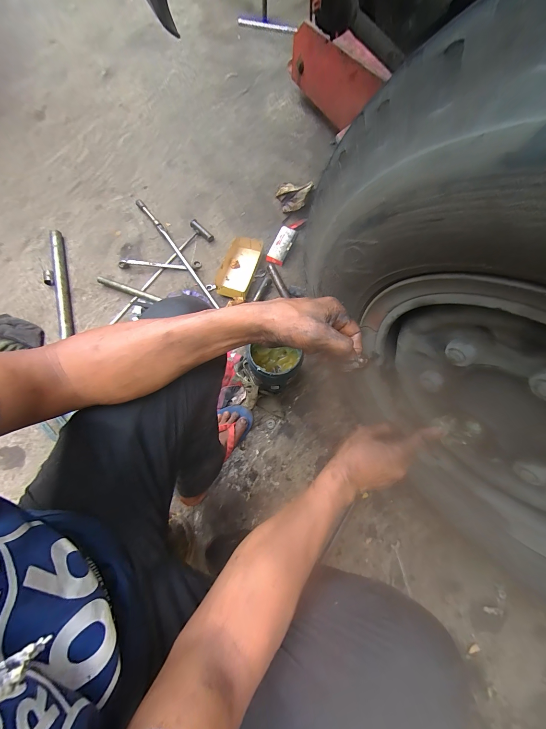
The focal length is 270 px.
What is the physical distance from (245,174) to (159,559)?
1143 mm

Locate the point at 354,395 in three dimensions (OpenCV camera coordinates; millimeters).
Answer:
(230, 87, 760)

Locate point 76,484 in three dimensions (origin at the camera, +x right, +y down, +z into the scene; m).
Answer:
(-0.256, 0.156, 0.352)

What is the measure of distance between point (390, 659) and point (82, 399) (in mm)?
423

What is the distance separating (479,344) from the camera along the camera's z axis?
327 millimetres

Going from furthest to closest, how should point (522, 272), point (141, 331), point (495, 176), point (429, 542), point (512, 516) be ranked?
1. point (429, 542)
2. point (512, 516)
3. point (141, 331)
4. point (522, 272)
5. point (495, 176)

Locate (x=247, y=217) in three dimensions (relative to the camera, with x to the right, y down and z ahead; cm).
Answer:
(-8.8, -51.2, 94.4)

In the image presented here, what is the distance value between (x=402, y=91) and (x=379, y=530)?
30.88 inches

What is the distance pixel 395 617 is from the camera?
0.30 metres

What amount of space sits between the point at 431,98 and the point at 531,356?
25.3 cm

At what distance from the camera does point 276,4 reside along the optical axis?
1.26m

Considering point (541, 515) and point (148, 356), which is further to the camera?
point (541, 515)

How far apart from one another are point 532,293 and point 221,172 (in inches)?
41.84

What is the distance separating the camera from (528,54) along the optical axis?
14.1cm

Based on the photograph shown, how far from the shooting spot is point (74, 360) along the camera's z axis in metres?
0.28

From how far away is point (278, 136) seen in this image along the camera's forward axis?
3.458ft

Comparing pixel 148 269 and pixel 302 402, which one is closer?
pixel 302 402

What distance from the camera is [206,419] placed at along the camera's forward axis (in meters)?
0.48

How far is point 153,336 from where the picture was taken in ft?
0.96

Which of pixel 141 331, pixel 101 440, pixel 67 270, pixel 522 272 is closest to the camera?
pixel 522 272

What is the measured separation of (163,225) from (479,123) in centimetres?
90.6

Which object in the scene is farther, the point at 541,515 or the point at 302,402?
the point at 302,402

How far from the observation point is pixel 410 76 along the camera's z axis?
19.8cm
